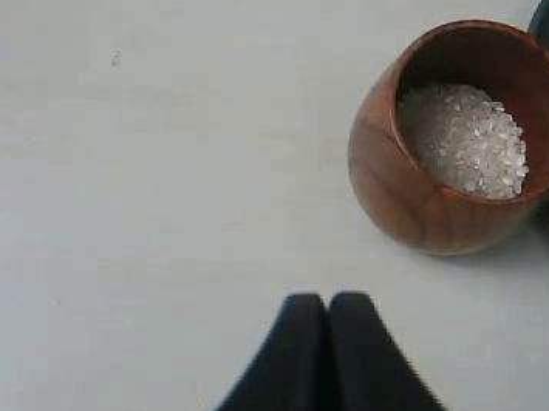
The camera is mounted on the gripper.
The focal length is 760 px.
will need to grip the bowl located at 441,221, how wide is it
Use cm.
8.7 centimeters.
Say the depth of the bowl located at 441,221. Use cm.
25.3 centimeters.
